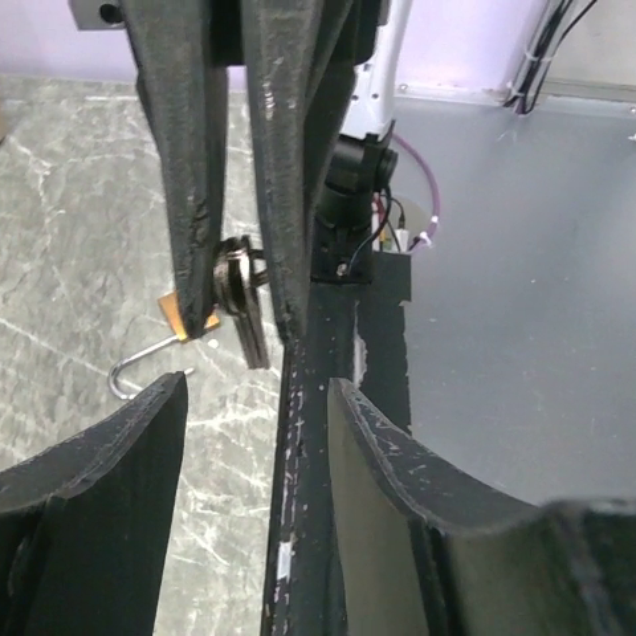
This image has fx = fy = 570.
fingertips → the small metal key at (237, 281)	4.9 cm.
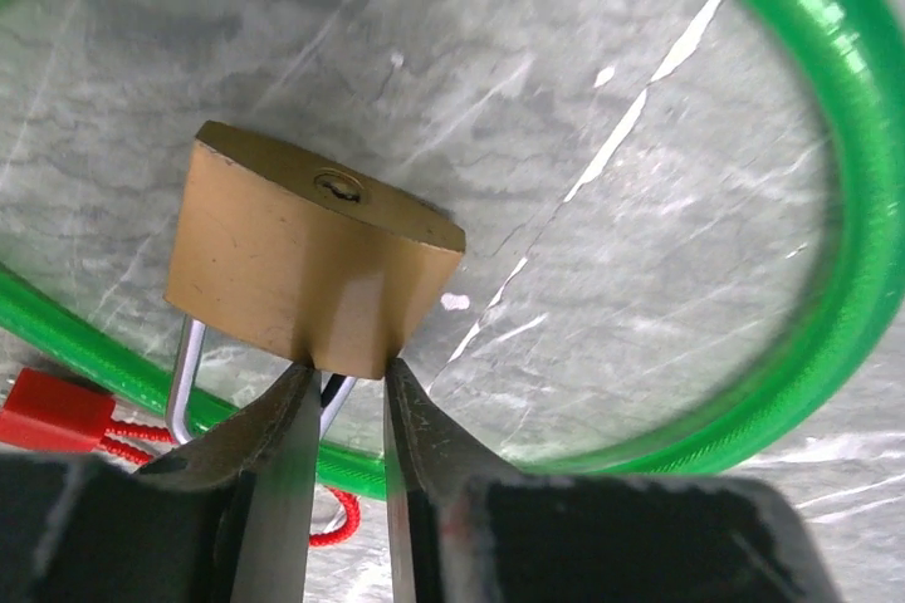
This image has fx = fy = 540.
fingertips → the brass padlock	4.7 cm.
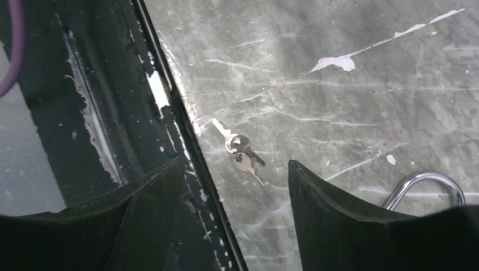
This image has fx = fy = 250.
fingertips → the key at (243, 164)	4.6 cm.
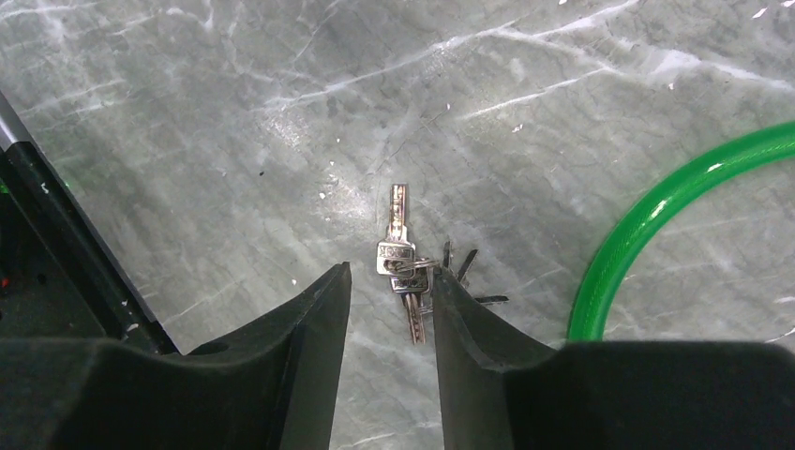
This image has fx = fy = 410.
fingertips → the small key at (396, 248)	3.3 cm.
